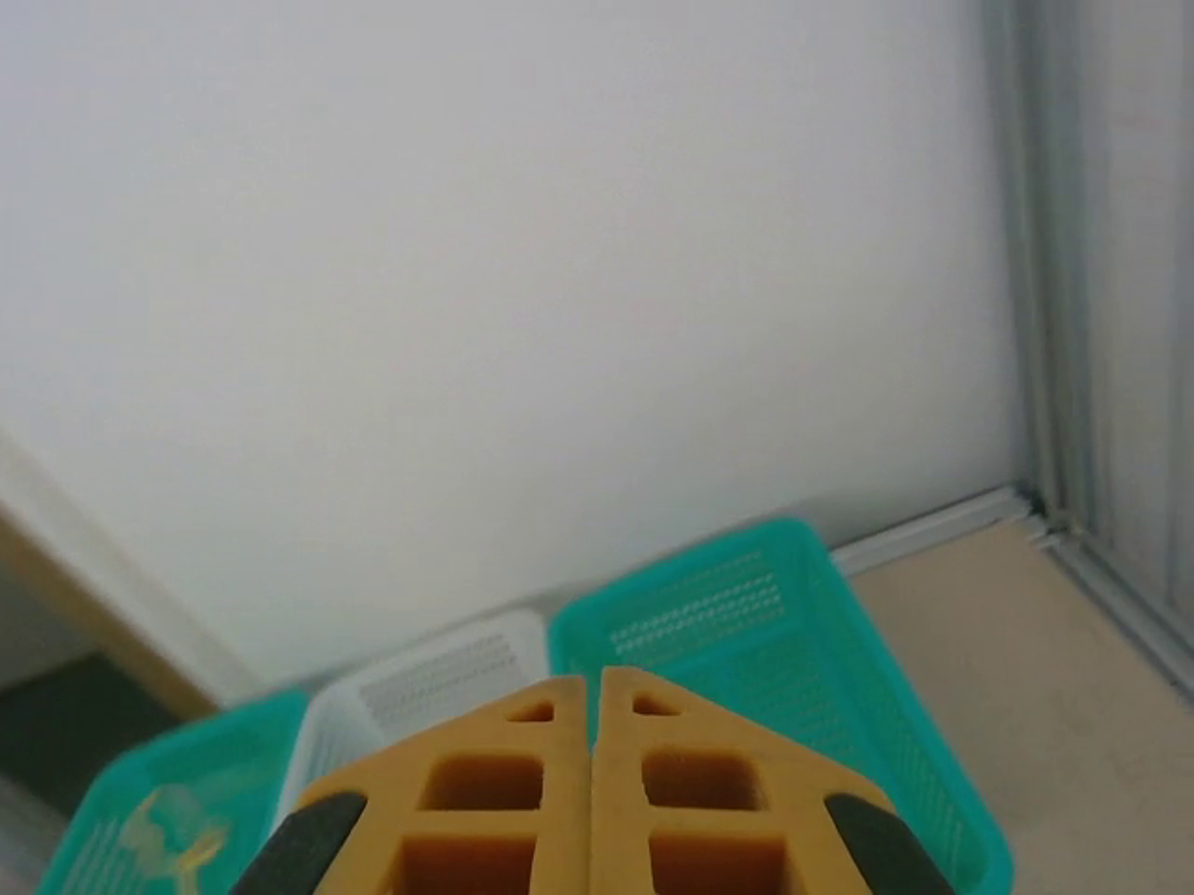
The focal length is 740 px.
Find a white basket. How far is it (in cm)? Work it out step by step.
Location: (471, 666)
Edges: (292, 761), (541, 623)
Apparent span = sqrt((541 - 292)^2 + (761 - 623)^2) = 285 px
True span: about 26.7 cm
Distance from the camera = focal length * true span / apparent span = 740 * 26.7 / 285 = 69.3 cm
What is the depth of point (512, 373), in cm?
68.8
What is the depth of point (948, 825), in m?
0.458
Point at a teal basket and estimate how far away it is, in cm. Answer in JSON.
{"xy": [749, 619], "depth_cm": 71.6}
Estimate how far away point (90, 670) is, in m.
2.857
